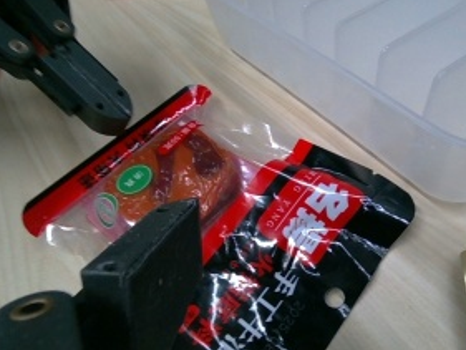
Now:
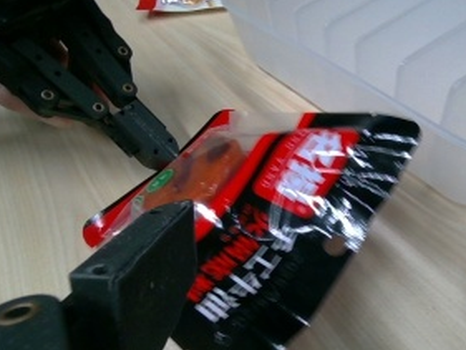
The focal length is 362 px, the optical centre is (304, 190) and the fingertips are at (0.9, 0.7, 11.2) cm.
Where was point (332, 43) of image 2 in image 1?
[311, 27]
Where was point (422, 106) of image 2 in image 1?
[404, 96]
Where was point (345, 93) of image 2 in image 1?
[324, 81]
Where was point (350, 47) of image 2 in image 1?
[330, 32]
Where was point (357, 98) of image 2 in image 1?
[336, 86]
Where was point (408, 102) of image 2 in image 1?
[390, 91]
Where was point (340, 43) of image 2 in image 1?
[319, 28]
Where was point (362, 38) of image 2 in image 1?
[342, 23]
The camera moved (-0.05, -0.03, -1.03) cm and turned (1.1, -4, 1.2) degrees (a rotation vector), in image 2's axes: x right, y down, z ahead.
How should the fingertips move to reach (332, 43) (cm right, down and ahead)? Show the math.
In image 1: (311, 27)
Lens distortion: small
Corrected for the turn = (311, 27) rotated by (-1.1, 4, -1.2) degrees = (333, 34)
Disparity in y = 34 - 43 = -9 px, too small to triangulate
Estimated depth ~ 18.7 cm
Right of the camera = (x - centre x) * depth / focal length = (332 - 304) * 18.7 / 362 = 1.4 cm
Down from the camera = (y - centre y) * depth / focal length = (43 - 190) * 18.7 / 362 = -7.6 cm
Offset = (right, down, depth) - fingertips = (1.4, -7.6, 18.7) - (0.9, 0.7, 11.2) = (0.5, -8.3, 7.5) cm
Between the fingers? no
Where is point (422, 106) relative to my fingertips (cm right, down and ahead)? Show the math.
In image 1: (404, 96)
Lens distortion: small
Corrected for the turn = (404, 96) rotated by (-1.1, 4, -1.2) degrees = (429, 99)
Disparity in x = 429 - 422 = 7 px, too small to triangulate
Estimated depth ~ 16.6 cm
Right of the camera = (x - centre x) * depth / focal length = (422 - 304) * 16.6 / 362 = 5.4 cm
Down from the camera = (y - centre y) * depth / focal length = (106 - 190) * 16.6 / 362 = -3.9 cm
Offset = (right, down, depth) - fingertips = (5.4, -3.9, 16.6) - (0.9, 0.7, 11.2) = (4.5, -4.6, 5.4) cm
Between the fingers? no
